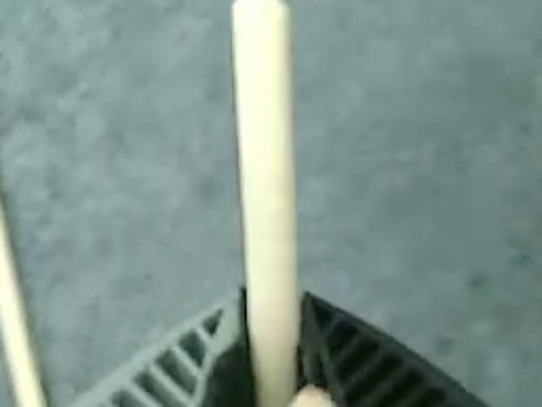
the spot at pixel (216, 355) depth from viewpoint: 0.12 m
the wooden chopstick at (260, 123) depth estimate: 0.12 m
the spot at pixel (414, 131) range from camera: 0.24 m
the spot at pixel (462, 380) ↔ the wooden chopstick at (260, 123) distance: 0.15 m
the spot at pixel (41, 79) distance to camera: 0.23 m
